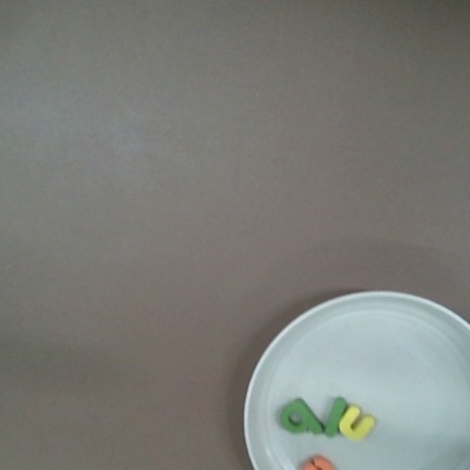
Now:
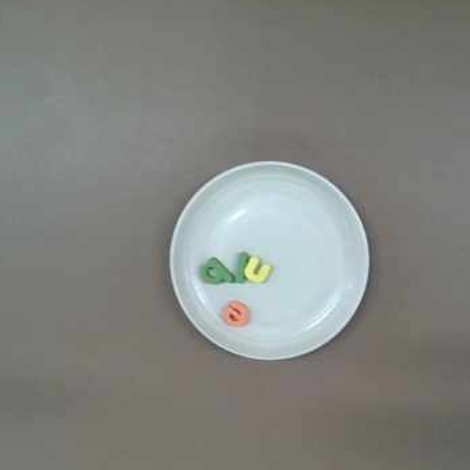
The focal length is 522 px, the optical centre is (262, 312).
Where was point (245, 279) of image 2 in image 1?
[337, 433]
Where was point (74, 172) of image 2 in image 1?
[131, 265]
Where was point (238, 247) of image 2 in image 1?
[334, 390]
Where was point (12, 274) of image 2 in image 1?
[32, 383]
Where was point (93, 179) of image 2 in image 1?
[155, 277]
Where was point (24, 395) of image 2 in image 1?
out of view
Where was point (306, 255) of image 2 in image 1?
[423, 412]
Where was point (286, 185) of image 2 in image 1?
[411, 321]
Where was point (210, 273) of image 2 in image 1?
[292, 417]
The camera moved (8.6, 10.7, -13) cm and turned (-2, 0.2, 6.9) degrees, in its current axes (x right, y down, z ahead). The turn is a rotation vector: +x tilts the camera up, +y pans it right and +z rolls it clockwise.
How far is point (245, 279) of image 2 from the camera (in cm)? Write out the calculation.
In image 1: (337, 433)
Lens distortion: small
Without the rotation = (337, 433) rotated by (2, -0.2, -6.9) degrees = (347, 404)
Shift in y = 404 − 279 = 125 px
Pixels from centre = 404 − 312 = 92 px
Depth = (focal length × move down − pixels from centre × move ahead) ÷ shift = (522 × 10.7 − 92 × (-13)) ÷ 125 = (5585.4 − (-1196)) ÷ 125 = 6781.4 ÷ 125 = 54.3 cm
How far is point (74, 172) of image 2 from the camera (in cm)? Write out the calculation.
In image 1: (131, 265)
Lens distortion: small
Without the rotation = (131, 265) rotated by (2, -0.2, -6.9) degrees = (123, 263)
Shift in y = 263 − 172 = 91 px
Pixels from centre = 263 − 312 = -49 px
Depth = (focal length × move down − pixels from centre × move ahead) ÷ shift = (522 × 10.7 − (-49) × (-13)) ÷ 91 = (5585.4 − 637) ÷ 91 = 4948.4 ÷ 91 = 54.4 cm
